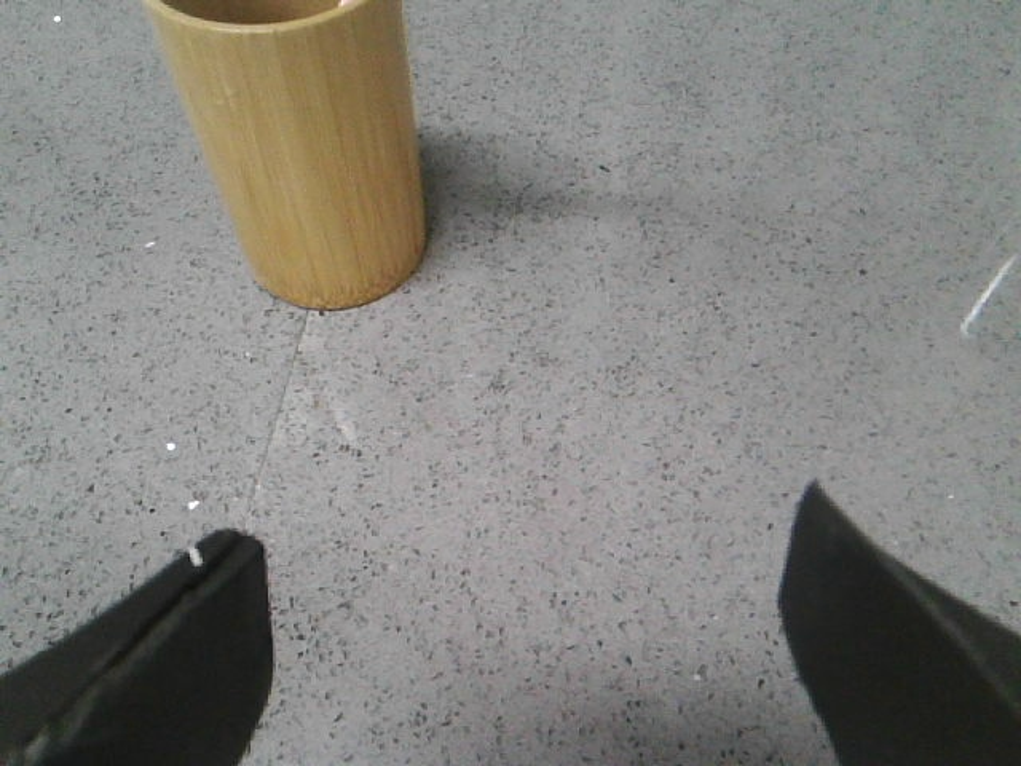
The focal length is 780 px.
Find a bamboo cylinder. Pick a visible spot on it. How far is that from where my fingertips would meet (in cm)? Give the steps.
Where the fingertips would meet: at (525, 580), depth: about 11.7 cm
Bamboo cylinder: at (292, 86), depth: about 24.4 cm
Forward = object depth - fingertip depth = 24.4 - 11.7 = 12.7 cm
Right of the fingertips: about -6.9 cm
Down from the fingertips: about -11.8 cm
Total distance = sqrt(forward^2 + right^2 + down^2) = sqrt(12.7^2 + (-6.9)^2 + (-11.8)^2) = 18.7 cm
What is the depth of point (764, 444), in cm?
29.9
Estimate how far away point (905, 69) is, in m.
0.425
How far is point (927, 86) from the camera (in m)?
0.416
